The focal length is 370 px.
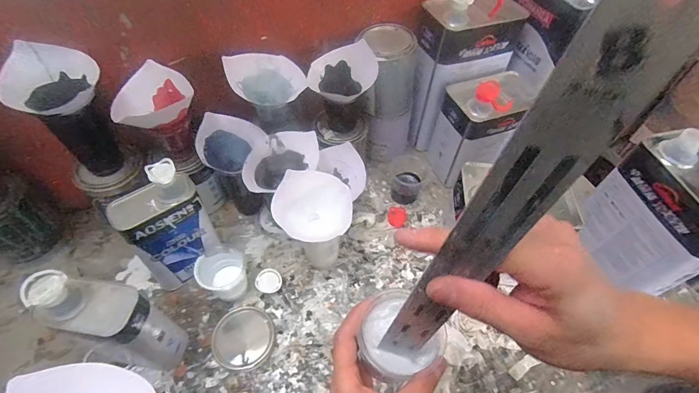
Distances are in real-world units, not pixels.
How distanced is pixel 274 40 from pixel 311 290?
430 millimetres

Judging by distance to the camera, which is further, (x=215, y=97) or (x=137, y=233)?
(x=215, y=97)

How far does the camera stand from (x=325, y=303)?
0.614 m

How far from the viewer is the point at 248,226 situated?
0.707m

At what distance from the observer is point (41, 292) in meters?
0.397

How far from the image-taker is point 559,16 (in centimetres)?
63.6

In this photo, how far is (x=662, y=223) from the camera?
506 mm

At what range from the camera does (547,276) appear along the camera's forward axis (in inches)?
7.35

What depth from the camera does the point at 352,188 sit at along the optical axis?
26.77 inches

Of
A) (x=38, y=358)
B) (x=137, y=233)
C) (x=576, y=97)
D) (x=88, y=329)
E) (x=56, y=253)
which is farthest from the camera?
(x=56, y=253)

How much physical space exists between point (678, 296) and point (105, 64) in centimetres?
103.3

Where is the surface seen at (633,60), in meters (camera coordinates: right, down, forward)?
(0.084, -0.040, 0.109)

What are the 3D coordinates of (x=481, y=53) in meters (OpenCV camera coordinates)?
(0.241, -0.261, 0.672)

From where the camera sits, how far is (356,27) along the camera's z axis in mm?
671

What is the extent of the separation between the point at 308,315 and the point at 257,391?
13.0 centimetres

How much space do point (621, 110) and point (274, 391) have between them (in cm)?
55.7

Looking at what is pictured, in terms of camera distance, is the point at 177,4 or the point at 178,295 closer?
the point at 177,4

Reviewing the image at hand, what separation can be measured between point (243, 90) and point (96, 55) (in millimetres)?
209

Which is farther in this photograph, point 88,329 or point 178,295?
point 178,295

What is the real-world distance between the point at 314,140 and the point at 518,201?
1.575 feet

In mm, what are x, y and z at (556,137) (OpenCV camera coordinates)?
(75, -21, 133)

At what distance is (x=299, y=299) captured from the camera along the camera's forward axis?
62.2 centimetres

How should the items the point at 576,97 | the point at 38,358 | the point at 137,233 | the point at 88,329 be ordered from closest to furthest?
the point at 576,97, the point at 88,329, the point at 137,233, the point at 38,358
